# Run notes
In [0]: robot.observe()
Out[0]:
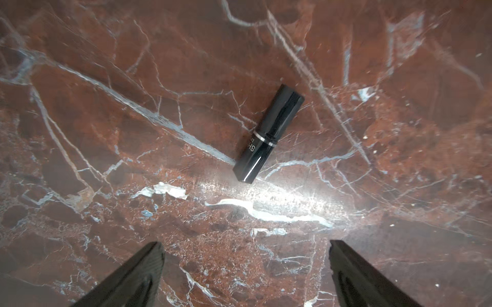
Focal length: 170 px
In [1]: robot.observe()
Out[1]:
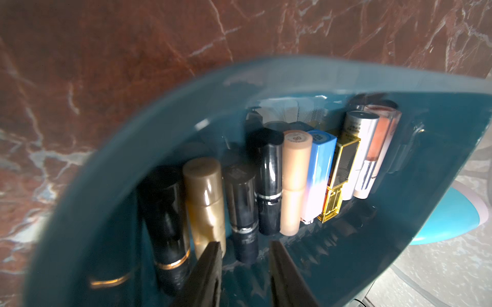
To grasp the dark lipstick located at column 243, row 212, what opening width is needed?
19 millimeters
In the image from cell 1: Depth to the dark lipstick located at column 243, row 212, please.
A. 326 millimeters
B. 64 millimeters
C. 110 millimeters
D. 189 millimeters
C.
